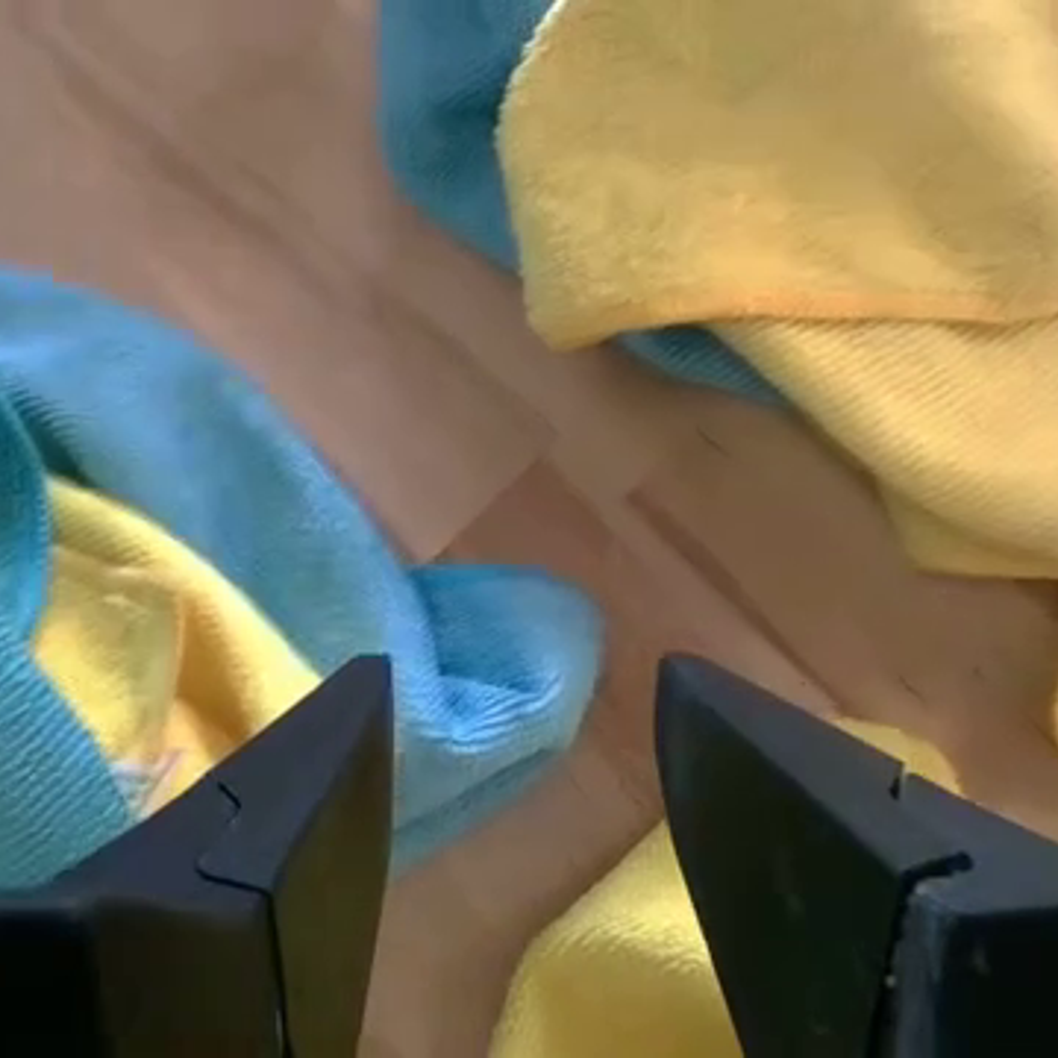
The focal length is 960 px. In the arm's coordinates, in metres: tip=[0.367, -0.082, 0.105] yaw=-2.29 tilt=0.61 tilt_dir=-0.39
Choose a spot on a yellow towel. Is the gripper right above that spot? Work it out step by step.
Yellow towel: at (177, 674)
Where the gripper would land: (602, 714)
Offset right in the image: about -0.081 m
Offset up in the image: about 0.007 m
Image right, in the arm's axes = (cos(yaw), sin(yaw)) = (cos(-2.29), sin(-2.29)) = (-0.659, -0.752)
Image up, in the arm's axes = (-sin(yaw), cos(yaw)) = (0.752, -0.659)
Move = offset right * image right + offset up * image up = -0.081 * (-0.659, -0.752) + 0.007 * (0.752, -0.659) = (0.059, 0.056) m
New position = tip + move = (0.367, -0.082) + (0.059, 0.056) = (0.426, -0.026) m
Distance to move = sqrt(0.059^2 + 0.056^2) = 0.081 m
Lined up (within 0.02 m)? 0.081 >= 0.02, so no
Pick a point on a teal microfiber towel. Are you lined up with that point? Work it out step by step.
Teal microfiber towel: at (157, 427)
Where the gripper would land: (602, 714)
Offset right in the image: about -0.098 m
Offset up in the image: about 0.065 m
Image right, in the arm's axes = (cos(yaw), sin(yaw)) = (cos(-2.29), sin(-2.29)) = (-0.659, -0.752)
Image up, in the arm's axes = (-sin(yaw), cos(yaw)) = (0.752, -0.659)
Move = offset right * image right + offset up * image up = -0.098 * (-0.659, -0.752) + 0.065 * (0.752, -0.659) = (0.113, 0.031) m
New position = tip + move = (0.367, -0.082) + (0.113, 0.031) = (0.480, -0.051) m
Distance to move = sqrt(0.113^2 + 0.031^2) = 0.117 m
Lined up (within 0.02 m)? 0.117 >= 0.02, so no
